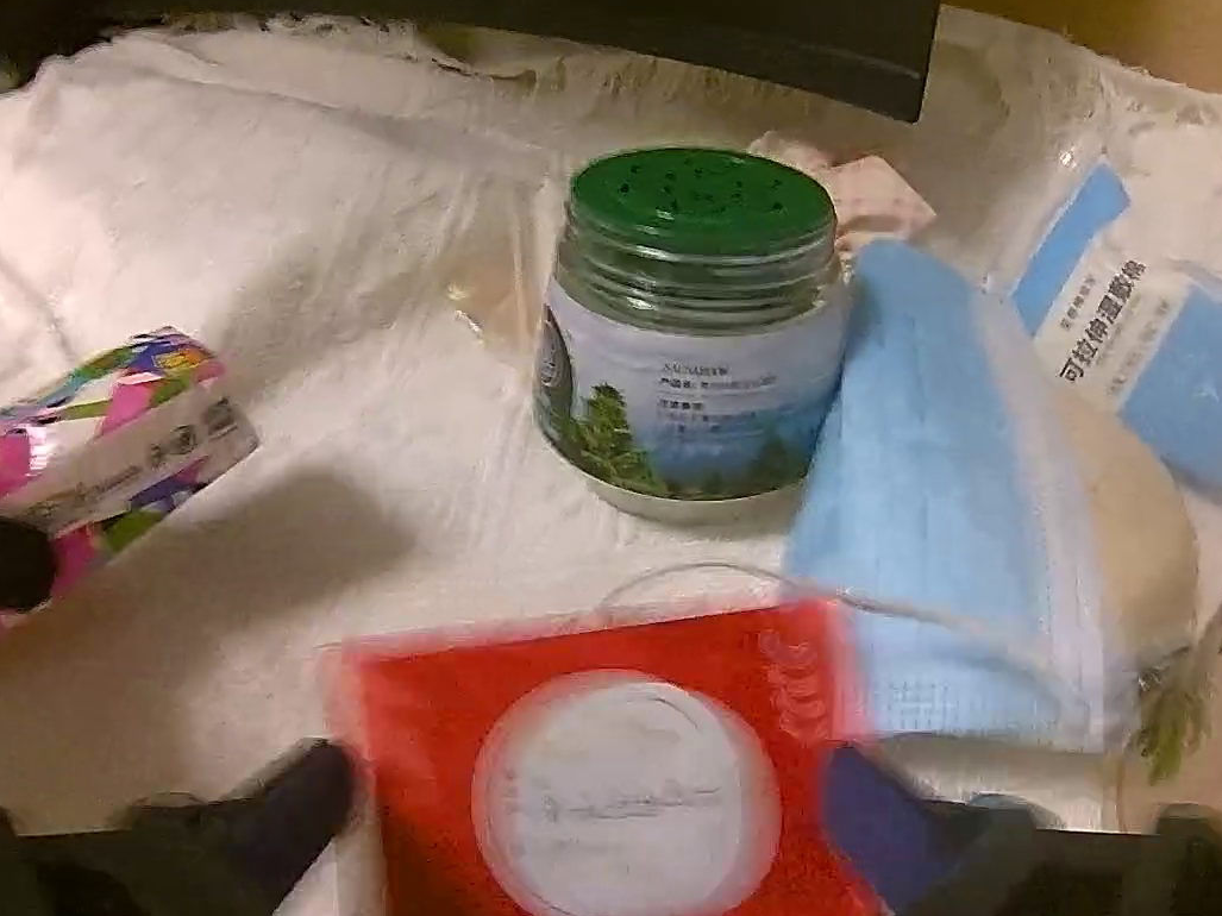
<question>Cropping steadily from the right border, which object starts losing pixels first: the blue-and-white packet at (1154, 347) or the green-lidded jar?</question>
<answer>the blue-and-white packet</answer>
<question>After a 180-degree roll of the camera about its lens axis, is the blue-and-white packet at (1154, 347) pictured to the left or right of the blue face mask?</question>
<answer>left</answer>
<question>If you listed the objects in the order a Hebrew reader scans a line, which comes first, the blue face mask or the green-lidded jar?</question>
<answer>the blue face mask</answer>
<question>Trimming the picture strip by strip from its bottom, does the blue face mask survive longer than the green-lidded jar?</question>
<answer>no</answer>
